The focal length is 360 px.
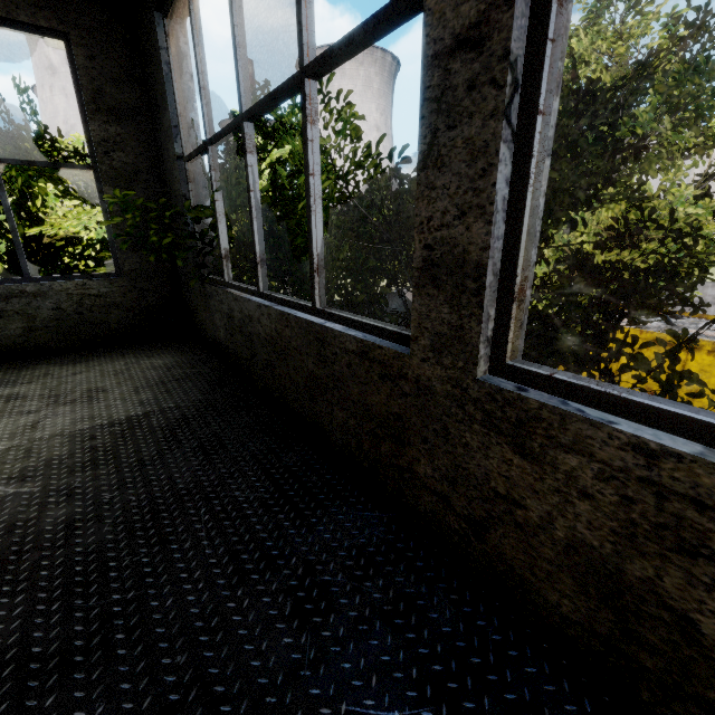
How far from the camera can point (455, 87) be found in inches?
45.1

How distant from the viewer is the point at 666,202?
5793 mm

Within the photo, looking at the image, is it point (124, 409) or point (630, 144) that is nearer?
point (124, 409)

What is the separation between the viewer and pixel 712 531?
0.85 meters

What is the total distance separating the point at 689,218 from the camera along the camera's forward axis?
5.63 m

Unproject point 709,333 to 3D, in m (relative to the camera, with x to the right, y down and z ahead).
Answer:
(11.58, -0.79, 11.75)

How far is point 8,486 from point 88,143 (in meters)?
4.14

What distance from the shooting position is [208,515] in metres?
1.92

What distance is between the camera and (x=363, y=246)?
5.91m

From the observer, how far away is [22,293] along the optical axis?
4.25 m

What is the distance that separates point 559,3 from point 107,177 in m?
5.19

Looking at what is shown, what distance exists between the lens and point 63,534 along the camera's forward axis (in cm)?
181

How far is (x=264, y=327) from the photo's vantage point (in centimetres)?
290

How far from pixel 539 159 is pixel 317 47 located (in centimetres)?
9995

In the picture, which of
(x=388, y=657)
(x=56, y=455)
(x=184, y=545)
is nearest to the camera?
(x=388, y=657)

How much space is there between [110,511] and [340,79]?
97.7 metres

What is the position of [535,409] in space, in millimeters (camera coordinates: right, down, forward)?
(571, 167, 1146)

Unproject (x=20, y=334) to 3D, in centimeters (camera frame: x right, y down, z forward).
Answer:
(-408, -28, 433)

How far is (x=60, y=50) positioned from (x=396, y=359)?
7904cm

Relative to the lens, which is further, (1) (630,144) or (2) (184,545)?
(1) (630,144)

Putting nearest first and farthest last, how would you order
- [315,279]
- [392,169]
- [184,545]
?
[184,545], [315,279], [392,169]

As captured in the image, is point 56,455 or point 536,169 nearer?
point 536,169

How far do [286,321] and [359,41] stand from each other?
5.14 ft
